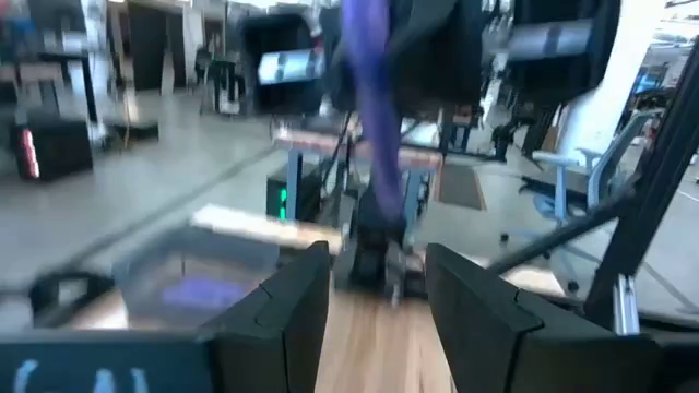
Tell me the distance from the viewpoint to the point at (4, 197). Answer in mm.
Somewhere near 2121 millimeters.
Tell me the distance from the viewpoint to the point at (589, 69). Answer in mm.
Somewhere near 167 millimeters.
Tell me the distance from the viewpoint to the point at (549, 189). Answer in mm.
Somewhere near 2383 millimeters.
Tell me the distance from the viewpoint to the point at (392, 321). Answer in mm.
Somewhere near 546 millimeters.
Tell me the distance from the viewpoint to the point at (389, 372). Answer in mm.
Somewhere near 453 millimeters.
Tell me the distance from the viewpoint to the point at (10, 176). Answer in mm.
Somewhere near 2404 millimeters.
